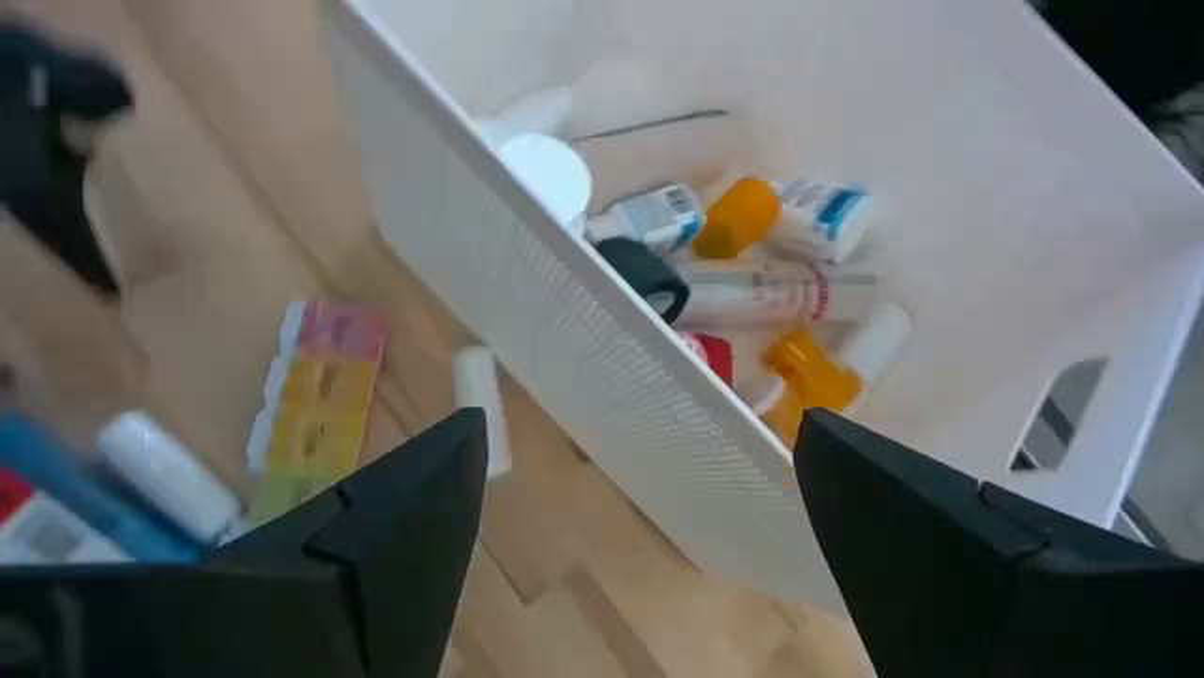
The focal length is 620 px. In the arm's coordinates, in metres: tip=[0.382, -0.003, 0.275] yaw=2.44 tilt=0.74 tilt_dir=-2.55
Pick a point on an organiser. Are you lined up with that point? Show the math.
Organiser: at (930, 100)
Spot straight below the gripper: (499, 520)
Offset right in the image ≈ 0.239 m
Offset up in the image ≈ 0.249 m
Image right, in the arm's axes = (cos(yaw), sin(yaw)) = (cos(2.44), sin(2.44)) = (-0.764, 0.645)
Image up, in the arm's axes = (-sin(yaw), cos(yaw)) = (-0.645, -0.764)
Move = offset right × image right + offset up × image up = 0.239 × (-0.764, 0.645) + 0.249 × (-0.645, -0.764) = (-0.343, -0.036) m
Target = tip + move = (0.382, -0.003) + (-0.343, -0.036) = (0.039, -0.039) m
Length of the move = √((-0.343)² + (-0.036)²) = 0.345 m
Lined up (within 0.02 m)? 0.345 ≥ 0.02, so no
